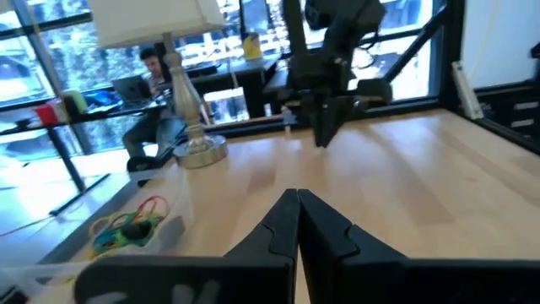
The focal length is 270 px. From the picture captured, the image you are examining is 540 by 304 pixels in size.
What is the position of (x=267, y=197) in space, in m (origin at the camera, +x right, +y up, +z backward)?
(-0.007, -0.068, -0.445)

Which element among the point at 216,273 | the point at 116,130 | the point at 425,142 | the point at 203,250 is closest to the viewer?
the point at 216,273

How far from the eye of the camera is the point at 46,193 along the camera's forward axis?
2809 mm

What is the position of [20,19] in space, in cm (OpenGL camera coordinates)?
(-260.6, 140.4, -281.2)

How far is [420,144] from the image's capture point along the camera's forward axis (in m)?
0.522

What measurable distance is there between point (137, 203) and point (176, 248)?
16.8cm

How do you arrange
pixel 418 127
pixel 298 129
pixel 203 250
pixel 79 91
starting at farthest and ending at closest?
pixel 79 91
pixel 298 129
pixel 418 127
pixel 203 250

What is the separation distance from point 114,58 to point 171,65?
9.630 ft

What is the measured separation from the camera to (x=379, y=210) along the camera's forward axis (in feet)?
1.200

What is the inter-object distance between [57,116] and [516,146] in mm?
2672

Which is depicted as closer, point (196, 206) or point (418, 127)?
point (196, 206)

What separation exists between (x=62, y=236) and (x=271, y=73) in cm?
96.5

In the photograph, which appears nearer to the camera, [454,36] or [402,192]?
[402,192]

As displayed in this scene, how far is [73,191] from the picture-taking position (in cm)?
275.1

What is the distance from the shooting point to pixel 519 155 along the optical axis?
42.9cm

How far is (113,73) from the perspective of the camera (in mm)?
3012

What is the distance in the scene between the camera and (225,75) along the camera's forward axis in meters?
1.073

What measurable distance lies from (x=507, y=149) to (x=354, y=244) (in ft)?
1.763

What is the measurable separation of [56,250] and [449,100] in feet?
2.761

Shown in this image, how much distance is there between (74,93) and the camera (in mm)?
2074

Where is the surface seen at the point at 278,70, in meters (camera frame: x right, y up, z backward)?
(0.030, 0.400, -1.287)

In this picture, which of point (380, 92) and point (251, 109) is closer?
point (380, 92)

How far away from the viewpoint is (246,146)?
26.79 inches
